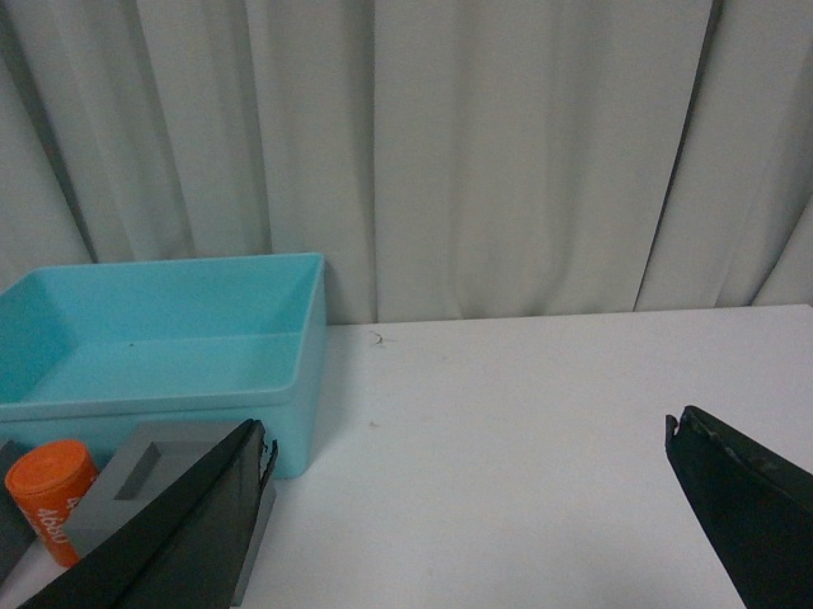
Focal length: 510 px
gap fingertips the square-recess cube at x=139, y=477 (cm): 31.0
